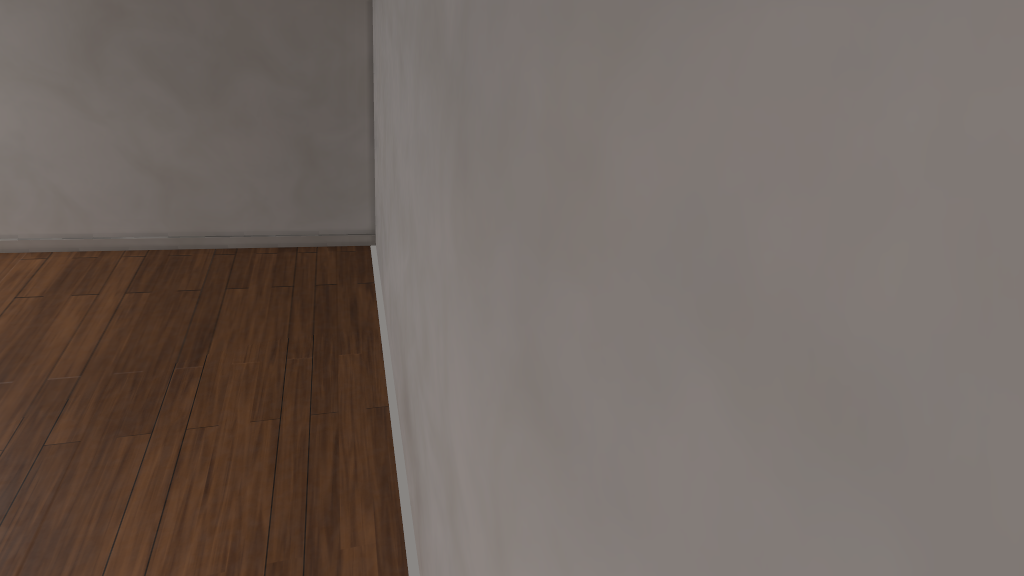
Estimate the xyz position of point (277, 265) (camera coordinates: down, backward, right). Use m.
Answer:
(-0.151, -3.406, -1.575)

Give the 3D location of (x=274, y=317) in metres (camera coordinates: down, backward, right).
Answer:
(0.173, -2.974, -1.393)

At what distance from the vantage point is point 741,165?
26.8 centimetres

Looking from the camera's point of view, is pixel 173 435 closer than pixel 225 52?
Yes

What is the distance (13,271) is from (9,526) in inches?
73.34

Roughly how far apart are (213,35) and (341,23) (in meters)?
0.69

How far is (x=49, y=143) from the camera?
2.87m

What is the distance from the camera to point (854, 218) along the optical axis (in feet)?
0.69

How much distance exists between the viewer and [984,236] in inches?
6.59

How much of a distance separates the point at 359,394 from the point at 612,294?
7.876 ft

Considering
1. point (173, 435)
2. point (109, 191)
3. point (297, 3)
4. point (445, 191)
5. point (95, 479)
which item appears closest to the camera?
point (445, 191)

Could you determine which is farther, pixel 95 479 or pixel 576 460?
pixel 95 479

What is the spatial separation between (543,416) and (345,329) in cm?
261.1

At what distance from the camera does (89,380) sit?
95.39 inches

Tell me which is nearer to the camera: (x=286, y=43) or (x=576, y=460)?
(x=576, y=460)

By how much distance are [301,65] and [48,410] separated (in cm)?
216.2

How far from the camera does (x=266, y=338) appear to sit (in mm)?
2822

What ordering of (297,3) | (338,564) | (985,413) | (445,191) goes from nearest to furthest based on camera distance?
(985,413)
(445,191)
(338,564)
(297,3)

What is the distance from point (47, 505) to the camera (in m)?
1.92

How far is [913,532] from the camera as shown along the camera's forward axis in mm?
193

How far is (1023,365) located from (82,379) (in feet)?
10.47

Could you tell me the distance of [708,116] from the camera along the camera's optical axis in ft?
0.95

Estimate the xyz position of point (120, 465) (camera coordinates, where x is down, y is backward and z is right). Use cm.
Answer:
(73.3, -209.5, -161.7)
